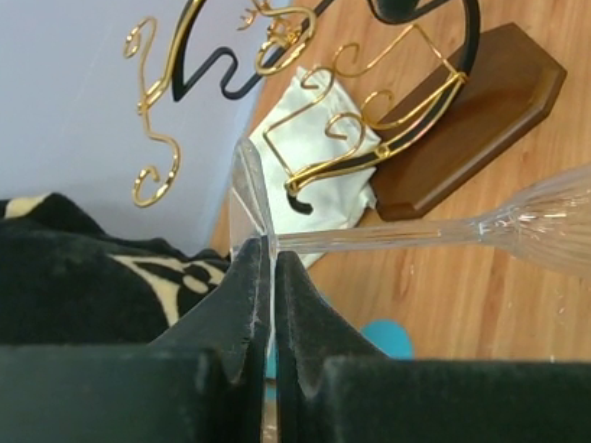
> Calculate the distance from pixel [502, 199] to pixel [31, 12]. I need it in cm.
From pixel [502, 199] to pixel [31, 12] it is 59 cm.
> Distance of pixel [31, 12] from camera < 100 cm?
Yes.
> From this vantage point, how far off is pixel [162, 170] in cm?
The camera sees pixel [162, 170] at a depth of 80 cm.
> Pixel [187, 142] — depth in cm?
From where the picture was taken, pixel [187, 142] is about 82 cm away.
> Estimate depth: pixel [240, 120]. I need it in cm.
Relative to the camera, pixel [240, 120] sits at a depth of 88 cm.
